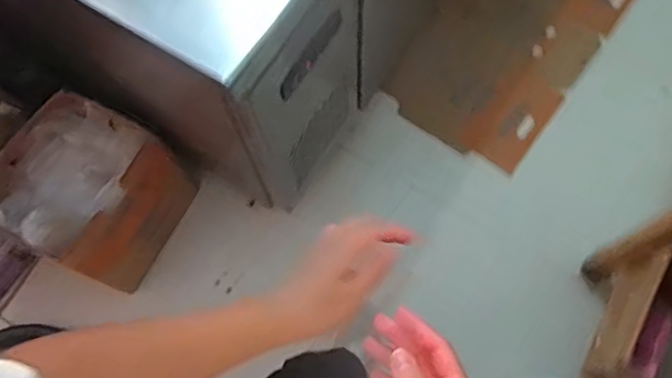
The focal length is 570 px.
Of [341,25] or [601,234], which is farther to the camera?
[601,234]

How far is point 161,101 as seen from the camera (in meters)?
1.424

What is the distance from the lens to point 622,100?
5.037 feet

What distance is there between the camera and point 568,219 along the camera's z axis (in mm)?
1425

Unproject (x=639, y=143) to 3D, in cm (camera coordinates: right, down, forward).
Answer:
(81.4, -12.4, 147.5)

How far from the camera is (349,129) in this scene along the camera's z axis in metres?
1.445

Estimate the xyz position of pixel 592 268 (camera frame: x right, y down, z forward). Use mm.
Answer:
(596, 184, 1287)

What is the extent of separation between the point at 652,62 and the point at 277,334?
154.0 centimetres

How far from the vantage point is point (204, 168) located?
1.538 metres

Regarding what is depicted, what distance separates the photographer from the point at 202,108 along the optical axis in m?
1.464

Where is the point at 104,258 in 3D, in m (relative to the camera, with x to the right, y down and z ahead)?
(-0.472, 0.141, 1.185)

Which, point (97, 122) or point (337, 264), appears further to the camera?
point (97, 122)

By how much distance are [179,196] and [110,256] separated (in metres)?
0.198

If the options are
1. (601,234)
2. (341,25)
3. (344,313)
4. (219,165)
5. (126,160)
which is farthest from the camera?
(219,165)

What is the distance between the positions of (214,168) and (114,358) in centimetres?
117.7

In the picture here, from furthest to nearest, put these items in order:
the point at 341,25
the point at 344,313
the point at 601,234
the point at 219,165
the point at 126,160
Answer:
the point at 219,165 → the point at 601,234 → the point at 126,160 → the point at 341,25 → the point at 344,313

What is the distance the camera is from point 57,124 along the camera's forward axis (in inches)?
45.46

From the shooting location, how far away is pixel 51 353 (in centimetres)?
37.8

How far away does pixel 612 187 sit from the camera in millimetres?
1436

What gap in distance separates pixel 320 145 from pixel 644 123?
3.034ft

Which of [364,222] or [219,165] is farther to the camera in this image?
[219,165]

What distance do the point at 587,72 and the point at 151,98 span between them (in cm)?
118.9

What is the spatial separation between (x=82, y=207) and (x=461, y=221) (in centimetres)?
88.4
